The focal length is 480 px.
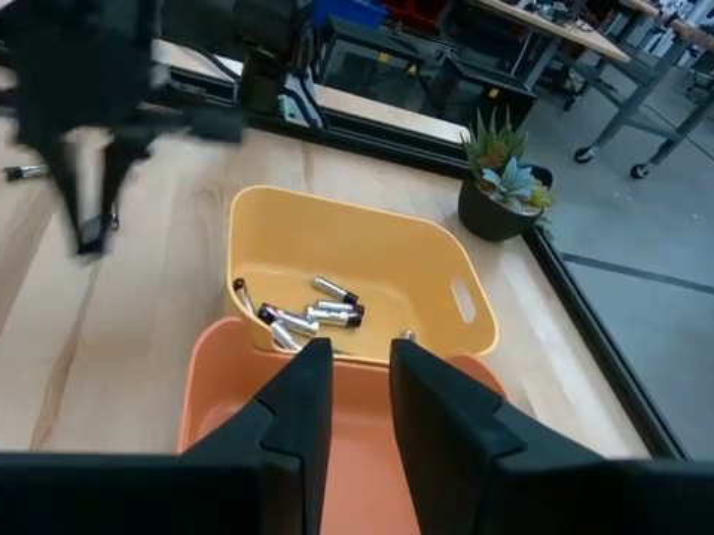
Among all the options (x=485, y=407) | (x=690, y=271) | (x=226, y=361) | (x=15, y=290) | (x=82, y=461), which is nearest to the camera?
(x=82, y=461)

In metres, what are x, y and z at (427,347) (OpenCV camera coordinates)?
(0.059, 0.068, 0.418)

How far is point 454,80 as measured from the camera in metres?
2.294

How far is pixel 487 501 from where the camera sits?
61mm

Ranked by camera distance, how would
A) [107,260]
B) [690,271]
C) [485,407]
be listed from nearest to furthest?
[485,407]
[107,260]
[690,271]

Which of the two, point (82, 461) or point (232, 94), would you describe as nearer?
point (82, 461)

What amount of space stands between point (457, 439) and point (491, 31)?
3.347 metres

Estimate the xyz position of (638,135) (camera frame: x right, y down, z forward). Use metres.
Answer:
(2.243, -1.056, 4.042)

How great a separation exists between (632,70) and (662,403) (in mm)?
2238

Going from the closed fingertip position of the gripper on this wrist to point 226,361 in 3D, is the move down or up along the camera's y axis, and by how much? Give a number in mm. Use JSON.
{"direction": "down", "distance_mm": 38}

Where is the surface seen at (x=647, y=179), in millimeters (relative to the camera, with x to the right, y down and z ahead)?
(2121, -651, 3709)

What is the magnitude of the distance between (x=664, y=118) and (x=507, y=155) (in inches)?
158.66

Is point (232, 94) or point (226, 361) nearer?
point (226, 361)

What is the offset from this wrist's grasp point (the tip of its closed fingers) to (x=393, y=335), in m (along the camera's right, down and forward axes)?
(0.029, 0.039, 0.313)

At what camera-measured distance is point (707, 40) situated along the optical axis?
2946 mm

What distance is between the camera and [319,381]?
8.0 cm

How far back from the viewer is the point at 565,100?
4.374 meters

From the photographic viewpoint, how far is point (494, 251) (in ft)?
1.953

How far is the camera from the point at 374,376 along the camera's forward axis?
327mm

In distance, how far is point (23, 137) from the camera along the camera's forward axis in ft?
0.778

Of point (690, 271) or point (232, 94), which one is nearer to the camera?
point (232, 94)

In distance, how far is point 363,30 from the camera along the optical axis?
7.168ft

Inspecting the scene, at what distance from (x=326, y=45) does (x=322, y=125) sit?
5.400 ft

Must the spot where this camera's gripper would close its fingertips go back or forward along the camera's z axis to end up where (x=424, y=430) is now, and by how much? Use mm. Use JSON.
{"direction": "back", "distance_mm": 28}

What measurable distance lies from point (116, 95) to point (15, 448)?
0.653 ft

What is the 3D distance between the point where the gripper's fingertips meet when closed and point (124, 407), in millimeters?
241

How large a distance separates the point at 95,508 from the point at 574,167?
3.674 m
